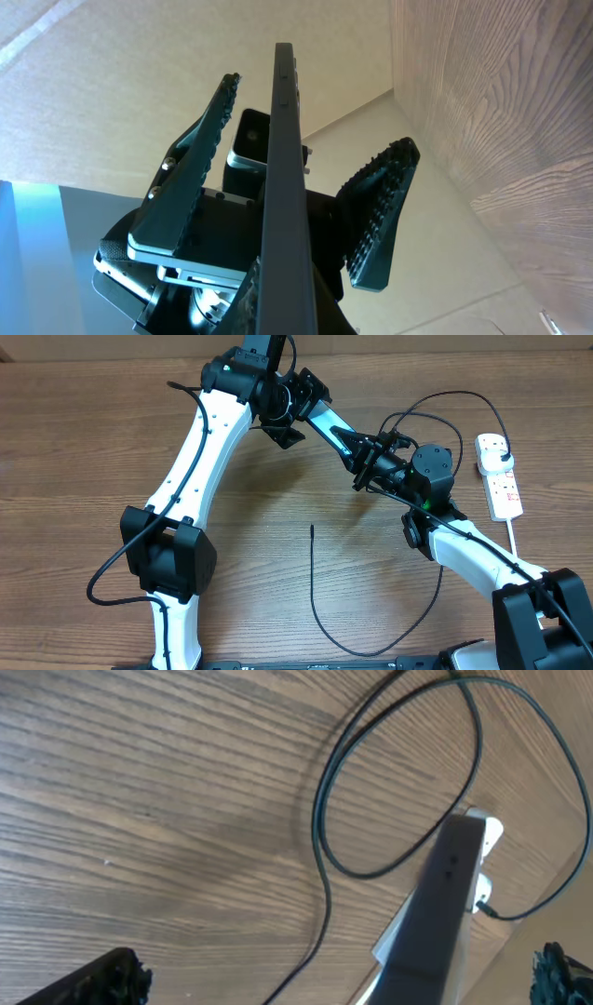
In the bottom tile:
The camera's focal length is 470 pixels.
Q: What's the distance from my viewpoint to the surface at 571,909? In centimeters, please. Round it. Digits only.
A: 74
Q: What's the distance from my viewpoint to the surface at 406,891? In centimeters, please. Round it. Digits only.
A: 51
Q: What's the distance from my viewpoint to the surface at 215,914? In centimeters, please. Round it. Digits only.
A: 37
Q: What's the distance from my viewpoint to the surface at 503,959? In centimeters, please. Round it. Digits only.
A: 80
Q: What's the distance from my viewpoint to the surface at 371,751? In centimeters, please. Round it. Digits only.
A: 36
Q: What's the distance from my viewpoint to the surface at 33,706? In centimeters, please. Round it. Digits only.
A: 22
